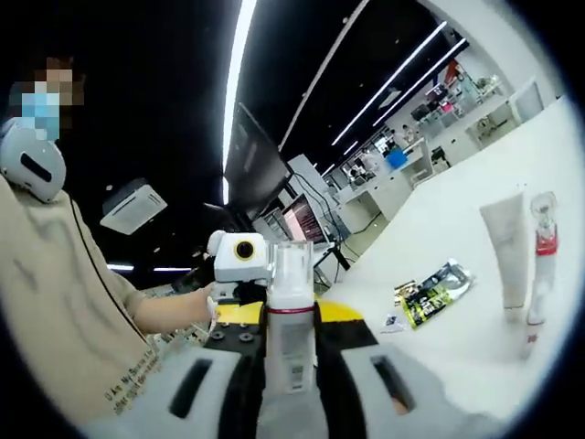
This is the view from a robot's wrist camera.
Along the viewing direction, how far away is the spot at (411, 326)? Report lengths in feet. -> 0.9 ft
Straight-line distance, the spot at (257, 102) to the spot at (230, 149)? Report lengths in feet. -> 7.3 ft
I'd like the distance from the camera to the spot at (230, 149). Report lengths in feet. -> 2.9 ft
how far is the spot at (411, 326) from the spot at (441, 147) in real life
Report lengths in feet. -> 7.8 ft
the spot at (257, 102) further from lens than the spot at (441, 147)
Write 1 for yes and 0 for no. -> 1
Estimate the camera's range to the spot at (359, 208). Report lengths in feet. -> 13.1 ft
